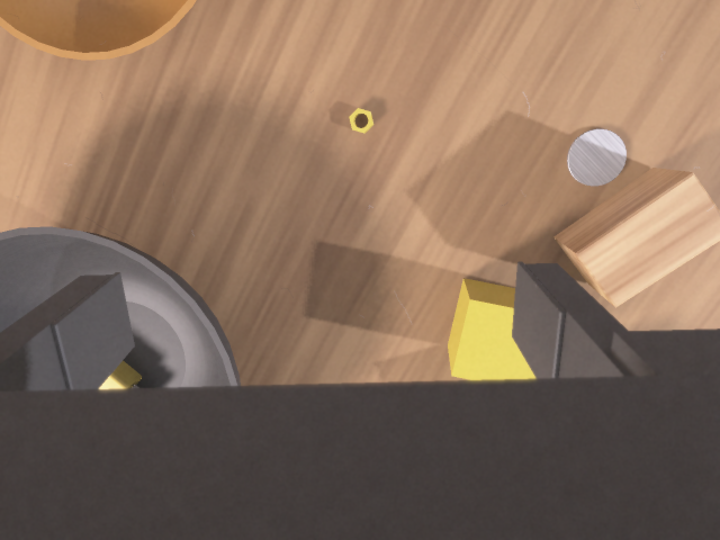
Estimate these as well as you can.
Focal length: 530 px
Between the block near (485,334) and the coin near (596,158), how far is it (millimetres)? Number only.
92
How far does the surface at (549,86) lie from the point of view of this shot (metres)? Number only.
0.227
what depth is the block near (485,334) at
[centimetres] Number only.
22.0
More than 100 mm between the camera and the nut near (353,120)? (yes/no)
Yes.
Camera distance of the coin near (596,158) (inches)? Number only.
9.1
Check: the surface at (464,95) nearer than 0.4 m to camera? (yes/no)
Yes.
